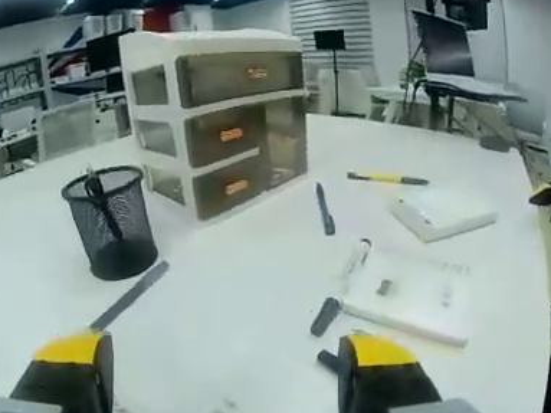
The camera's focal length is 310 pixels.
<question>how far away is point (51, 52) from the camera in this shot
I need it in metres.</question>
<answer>3.318 metres</answer>
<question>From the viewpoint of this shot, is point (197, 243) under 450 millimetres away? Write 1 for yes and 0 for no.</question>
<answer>1</answer>
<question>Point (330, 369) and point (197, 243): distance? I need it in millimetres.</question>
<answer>209 millimetres</answer>
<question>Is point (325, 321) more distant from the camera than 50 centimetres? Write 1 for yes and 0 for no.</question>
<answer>0</answer>
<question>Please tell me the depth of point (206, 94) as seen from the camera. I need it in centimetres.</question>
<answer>31.5 centimetres</answer>
